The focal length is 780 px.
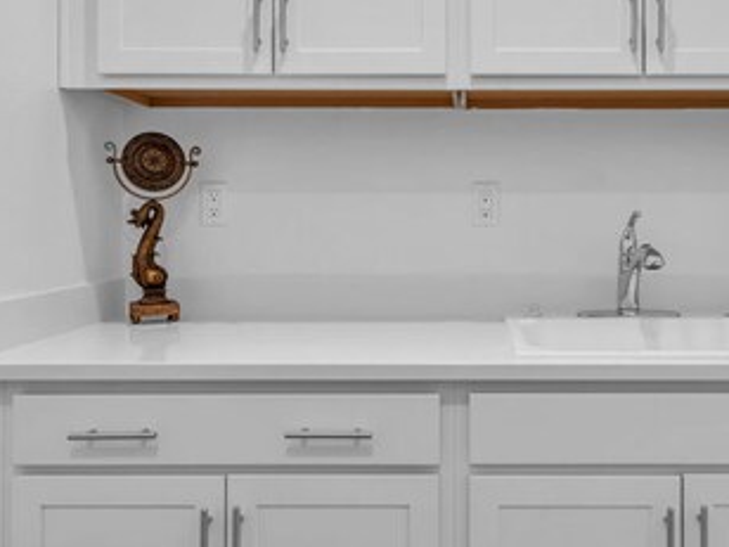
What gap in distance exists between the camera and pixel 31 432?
1490 mm

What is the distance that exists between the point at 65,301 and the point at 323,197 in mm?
655

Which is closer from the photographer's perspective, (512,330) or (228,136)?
(512,330)

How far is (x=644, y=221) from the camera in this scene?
77.7 inches

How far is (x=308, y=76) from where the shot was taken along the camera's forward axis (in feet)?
5.70

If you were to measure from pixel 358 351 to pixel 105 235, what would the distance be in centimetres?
86

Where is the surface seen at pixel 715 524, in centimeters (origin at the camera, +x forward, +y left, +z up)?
(137, -63, -45)

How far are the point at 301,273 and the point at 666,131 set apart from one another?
1.03 m

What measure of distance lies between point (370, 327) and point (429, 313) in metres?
0.21

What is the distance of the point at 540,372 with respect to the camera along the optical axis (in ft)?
4.54

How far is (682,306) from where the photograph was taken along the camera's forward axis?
198 cm

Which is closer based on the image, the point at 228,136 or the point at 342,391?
the point at 342,391

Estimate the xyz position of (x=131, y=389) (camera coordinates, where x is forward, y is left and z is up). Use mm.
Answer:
(1481, 416, -207)

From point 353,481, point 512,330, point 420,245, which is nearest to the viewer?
point 353,481

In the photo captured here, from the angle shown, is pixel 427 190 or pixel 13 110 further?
pixel 427 190

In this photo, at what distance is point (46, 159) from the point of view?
1.75 meters

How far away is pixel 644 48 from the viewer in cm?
164

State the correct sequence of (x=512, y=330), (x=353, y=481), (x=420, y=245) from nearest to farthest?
(x=353, y=481)
(x=512, y=330)
(x=420, y=245)

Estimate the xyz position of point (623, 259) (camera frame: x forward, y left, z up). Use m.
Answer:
(1.90, -0.65, 0.04)

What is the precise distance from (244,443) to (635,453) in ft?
2.31

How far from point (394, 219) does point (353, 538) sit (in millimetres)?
866

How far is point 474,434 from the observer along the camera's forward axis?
1.42 metres

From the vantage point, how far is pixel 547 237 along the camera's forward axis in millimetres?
2003
